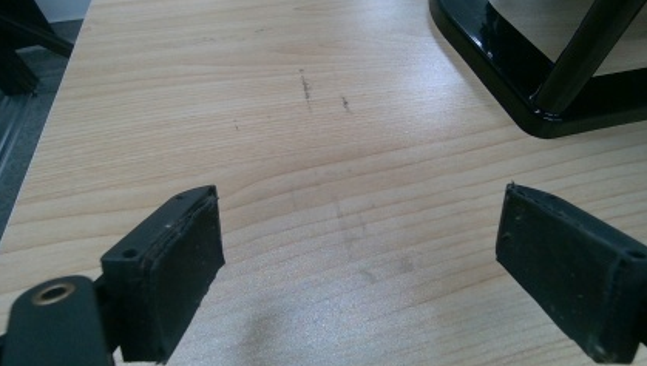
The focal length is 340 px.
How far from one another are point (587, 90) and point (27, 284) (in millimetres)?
279

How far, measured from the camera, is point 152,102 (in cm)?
19.5

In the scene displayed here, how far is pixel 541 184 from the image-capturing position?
0.158 meters

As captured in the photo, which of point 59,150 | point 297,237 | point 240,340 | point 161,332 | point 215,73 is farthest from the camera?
point 215,73

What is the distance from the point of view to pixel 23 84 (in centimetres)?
115.4

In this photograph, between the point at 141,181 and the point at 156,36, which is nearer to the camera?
the point at 141,181

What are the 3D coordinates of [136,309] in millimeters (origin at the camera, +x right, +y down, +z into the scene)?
(-35, 24, 63)

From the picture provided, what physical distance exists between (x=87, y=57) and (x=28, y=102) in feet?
4.263

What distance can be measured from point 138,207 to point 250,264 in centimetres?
6.2

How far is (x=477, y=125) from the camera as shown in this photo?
182mm

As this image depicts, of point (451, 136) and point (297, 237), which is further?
point (451, 136)

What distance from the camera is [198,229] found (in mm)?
80

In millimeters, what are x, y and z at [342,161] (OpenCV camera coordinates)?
(9, -11, 168)

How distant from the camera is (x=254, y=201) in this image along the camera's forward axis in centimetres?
15.4

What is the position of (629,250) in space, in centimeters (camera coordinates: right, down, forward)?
(5.6, 1.2, 6.1)

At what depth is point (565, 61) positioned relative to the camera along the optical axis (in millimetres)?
153

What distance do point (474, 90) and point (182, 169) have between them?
17.2 cm

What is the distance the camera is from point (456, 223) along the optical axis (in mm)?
146

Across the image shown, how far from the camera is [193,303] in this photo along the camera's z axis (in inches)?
3.11

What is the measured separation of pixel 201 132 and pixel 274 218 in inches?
2.76

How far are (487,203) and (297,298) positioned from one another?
0.311ft

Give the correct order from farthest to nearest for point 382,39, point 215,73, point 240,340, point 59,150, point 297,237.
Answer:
point 382,39 > point 215,73 > point 59,150 > point 297,237 > point 240,340

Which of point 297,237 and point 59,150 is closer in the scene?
point 297,237
